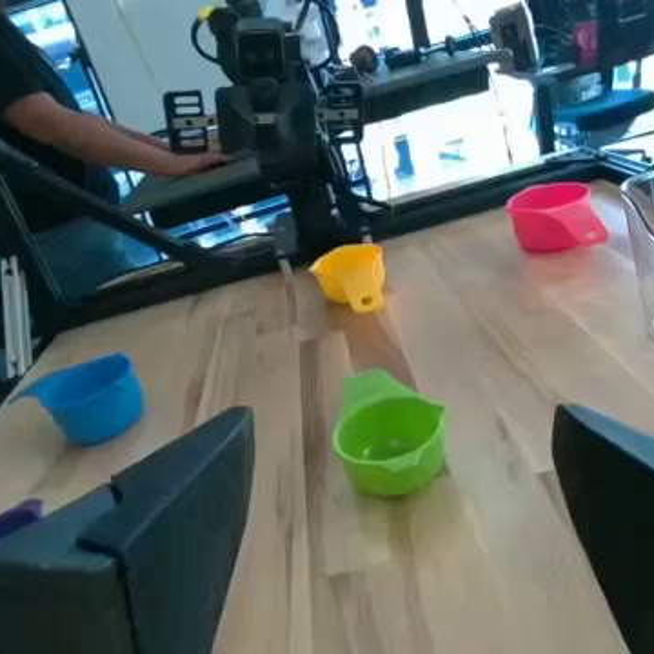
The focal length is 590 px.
In a left-right flipped copy of this picture, which side would the red cup at (558, 224) be on relative to the green cup at (389, 427), right or left?
=> Left
Suppose a calibration error shifted a marker from the red cup at (558, 224) to the green cup at (389, 427). In which direction is the shift, right or left?
=> Left
Cropping slivers off the image's upper edge, which object is lost sooner, the green cup at (389, 427) or the red cup at (558, 224)?
=> The red cup
In pixel coordinates where y counts downward from the top row, which of the red cup at (558, 224) or the green cup at (389, 427) has the larger y value?
=> The green cup
